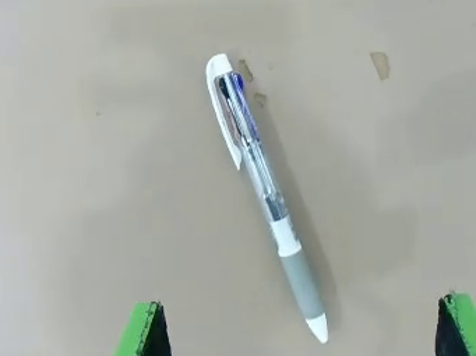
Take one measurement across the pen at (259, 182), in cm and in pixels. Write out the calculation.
Physical size ≈ 13.8 cm
Endpoints: (213, 56), (315, 335)
Apparent size = √((315 - 213)² + (335 - 56)²) = 297 px
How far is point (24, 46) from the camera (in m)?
0.217
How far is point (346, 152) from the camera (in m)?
0.221
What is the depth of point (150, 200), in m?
0.231
